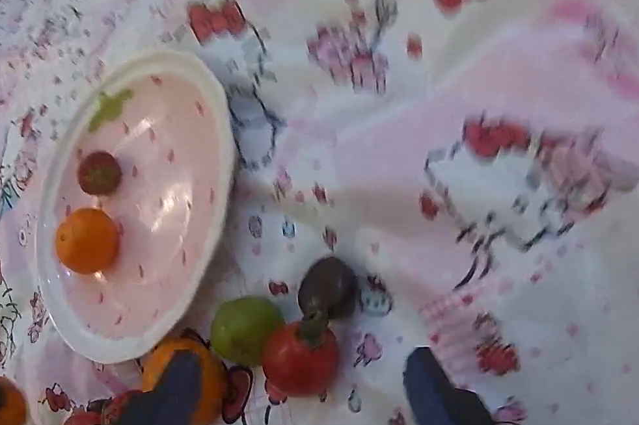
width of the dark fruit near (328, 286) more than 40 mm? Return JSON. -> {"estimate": false}
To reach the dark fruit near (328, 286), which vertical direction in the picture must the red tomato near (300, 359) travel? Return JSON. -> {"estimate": "up"}
